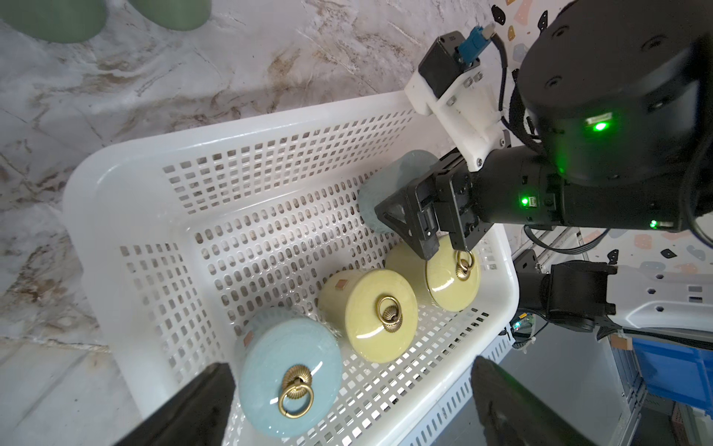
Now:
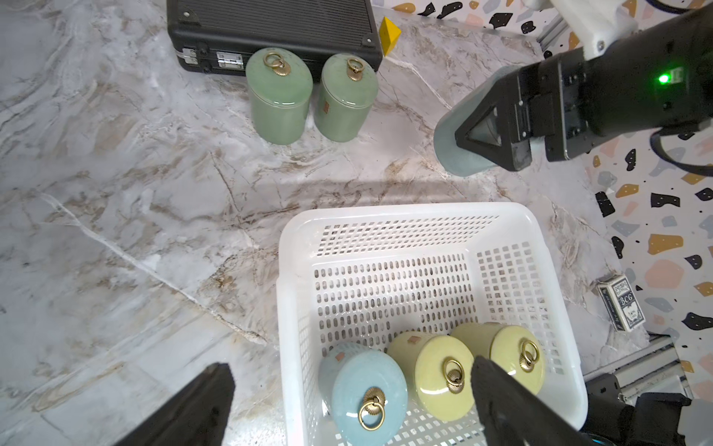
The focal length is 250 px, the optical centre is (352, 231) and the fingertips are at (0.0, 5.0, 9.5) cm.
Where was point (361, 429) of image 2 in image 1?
[283, 419]
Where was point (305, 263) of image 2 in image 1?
[163, 229]
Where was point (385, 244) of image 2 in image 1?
[285, 176]
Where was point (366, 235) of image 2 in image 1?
[248, 168]
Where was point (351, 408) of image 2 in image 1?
[268, 401]
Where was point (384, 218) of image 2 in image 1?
[262, 136]
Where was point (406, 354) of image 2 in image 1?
[335, 303]
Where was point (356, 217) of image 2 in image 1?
[213, 144]
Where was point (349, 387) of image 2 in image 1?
[260, 379]
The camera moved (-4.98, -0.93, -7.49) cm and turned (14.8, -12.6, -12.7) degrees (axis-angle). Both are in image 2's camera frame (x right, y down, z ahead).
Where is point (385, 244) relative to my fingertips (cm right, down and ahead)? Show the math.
In image 1: (285, 176)
Lens distortion: small
Corrected for the turn = (285, 176) rotated by (-14.8, 12.6, 12.7) degrees = (348, 235)
Disparity in x = 348 - 385 = -37 px
Pixels from centre = 348 - 352 = -4 px
Depth = (focal length * move right - pixels from centre * move ahead) / disparity = (250 * (-4.98) - (-4) * (-7.49)) / (-37) = (-1245 - 29.96) / (-37) = -1274.96 / (-37) = 34.5 cm
Right of the camera ≈ 4.5 cm
Down from the camera ≈ 1.6 cm
Offset = (right, down, depth) - fingertips = (4.5, 1.6, 34.5) - (0.0, 5.0, 9.5) = (4.5, -3.4, 25.0) cm
Would closing now pinch that exact spot? no
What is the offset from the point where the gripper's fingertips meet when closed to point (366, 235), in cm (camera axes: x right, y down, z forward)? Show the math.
In image 1: (248, 168)
Lens distortion: small
Corrected for the turn = (248, 168) rotated by (-14.8, 12.6, 12.7) degrees = (318, 222)
Disparity in x = 318 - 366 = -48 px
Pixels from centre = 318 - 352 = -34 px
Depth = (focal length * move right - pixels from centre * move ahead) / disparity = (250 * (-4.98) - (-34) * (-7.49)) / (-48) = (-1245 - 254.66) / (-48) = -1499.66 / (-48) = 31.2 cm
Right of the camera = (x - centre x) * depth / focal length = (366 - 352) * 31.2 / 250 = 1.7 cm
Down from the camera = (y - centre y) * depth / focal length = (235 - 231) * 31.2 / 250 = 0.5 cm
Offset = (right, down, depth) - fingertips = (1.7, 0.5, 31.2) - (0.0, 5.0, 9.5) = (1.7, -4.5, 21.7) cm
Would closing now pinch that exact spot? no
